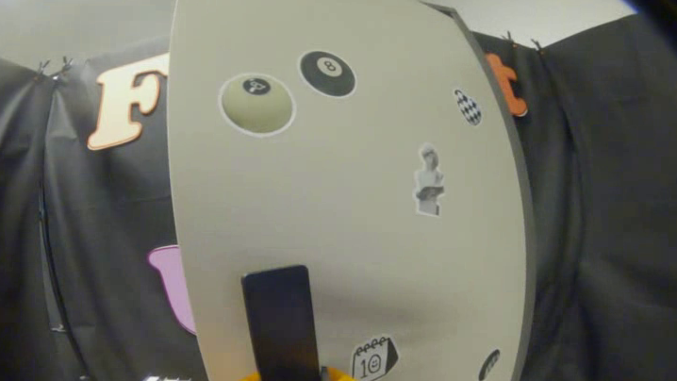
Prompt: Between the spot at (306, 348) and the spot at (310, 181), what's closest to the camera?
1) the spot at (306, 348) 2) the spot at (310, 181)
Response: 1

Prompt: What distance is the spot at (539, 147) from the camera at?
1) 40 cm 2) 15 cm 3) 25 cm
Response: 3

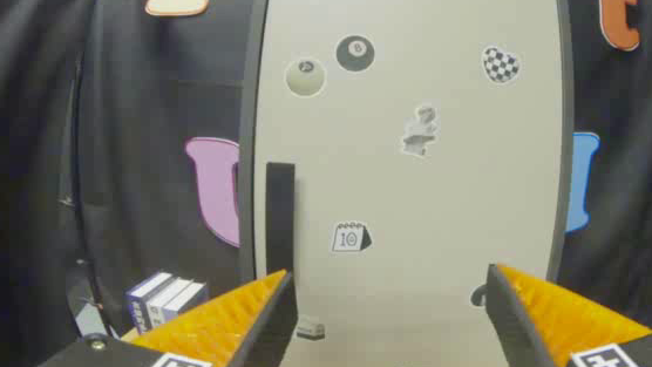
Prompt: Between the spot at (618, 15) and the spot at (331, 244), what's closest to the camera?
1) the spot at (618, 15) 2) the spot at (331, 244)
Response: 2

Prompt: What distance is the tall cabinet located at (408, 155) from the camera at?
1) 39 cm 2) 24 cm 3) 65 cm
Response: 1

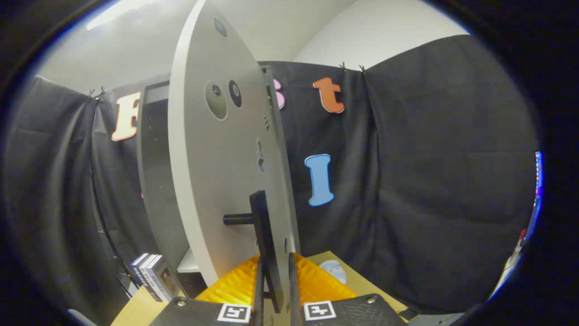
Prompt: Between the spot at (367, 255) and the spot at (428, 245), what's closest to the camera?
1) the spot at (367, 255) 2) the spot at (428, 245)
Response: 2

Prompt: What distance is the spot at (370, 252) from the camera at?
1) 8 cm 2) 30 cm 3) 4 cm 4) 15 cm
Response: 2

